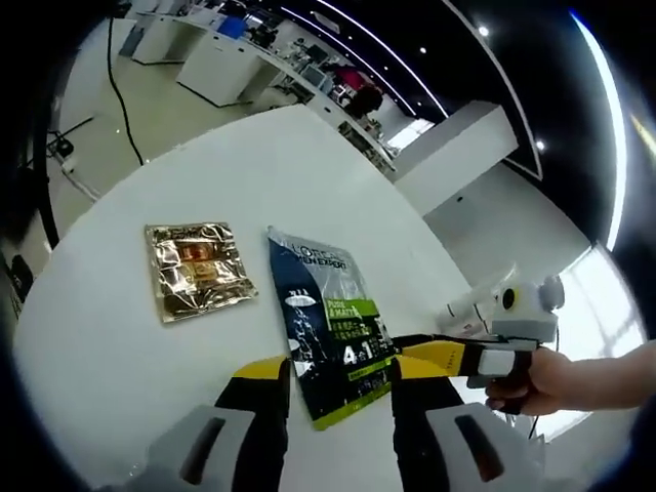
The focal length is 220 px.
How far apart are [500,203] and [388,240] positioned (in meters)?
3.299

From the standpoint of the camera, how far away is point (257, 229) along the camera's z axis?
0.555 ft

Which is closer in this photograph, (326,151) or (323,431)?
(323,431)

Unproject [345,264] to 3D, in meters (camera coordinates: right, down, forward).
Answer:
(0.009, 0.005, 0.237)

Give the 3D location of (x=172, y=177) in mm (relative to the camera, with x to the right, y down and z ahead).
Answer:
(-128, -64, 123)

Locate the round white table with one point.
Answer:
(124, 339)

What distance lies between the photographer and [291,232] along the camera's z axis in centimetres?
20.1

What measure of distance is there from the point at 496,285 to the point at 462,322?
0.299ft

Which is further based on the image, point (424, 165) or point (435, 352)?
point (424, 165)

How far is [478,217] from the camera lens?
276.0 centimetres

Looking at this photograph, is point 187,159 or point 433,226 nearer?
point 187,159

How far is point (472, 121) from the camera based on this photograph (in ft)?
6.274

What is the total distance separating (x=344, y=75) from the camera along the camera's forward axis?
325.7 centimetres

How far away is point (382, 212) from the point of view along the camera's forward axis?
49.4 cm

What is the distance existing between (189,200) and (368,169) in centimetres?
68.7

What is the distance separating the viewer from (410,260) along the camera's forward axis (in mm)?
442

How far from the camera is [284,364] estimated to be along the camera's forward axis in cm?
9.4

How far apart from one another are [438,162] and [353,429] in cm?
282.3
